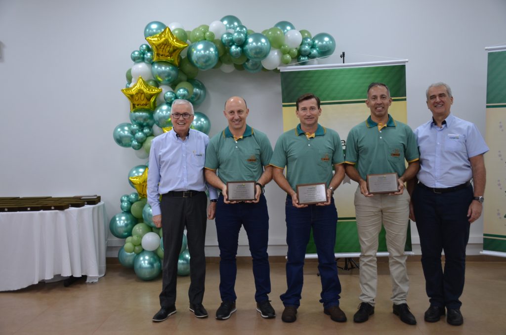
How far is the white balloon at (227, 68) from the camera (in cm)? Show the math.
Edges: (219, 67), (235, 68)
Physical size ≈ 17.6 cm
Size in pixels = √((235 − 219)² + (68 − 67)²) = 16 px
Focal length ≈ 410 px
Depth = focal length × physical size / size in pixels = 410 × 17.6 / 16 = 451.0 cm
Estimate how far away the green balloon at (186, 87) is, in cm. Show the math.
Edges: (174, 89), (193, 89)
Physical size ≈ 20.8 cm
Size in pixels = 193 − 174 = 19 px
Depth = focal length × physical size / size in pixels = 410 × 20.8 / 19 = 448.8 cm
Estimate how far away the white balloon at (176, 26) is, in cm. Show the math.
Edges: (168, 27), (182, 24)
Physical size ≈ 14.8 cm
Size in pixels = √((182 − 168)² + (27 − 24)²) = 14 px
Depth = focal length × physical size / size in pixels = 410 × 14.8 / 14 = 433.4 cm
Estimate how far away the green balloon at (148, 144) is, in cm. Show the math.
Edges: (153, 136), (147, 153)
Physical size ≈ 19.9 cm
Size in pixels = √((153 − 147)² + (153 − 136)²) = 18 px
Depth = focal length × physical size / size in pixels = 410 × 19.9 / 18 = 453.3 cm
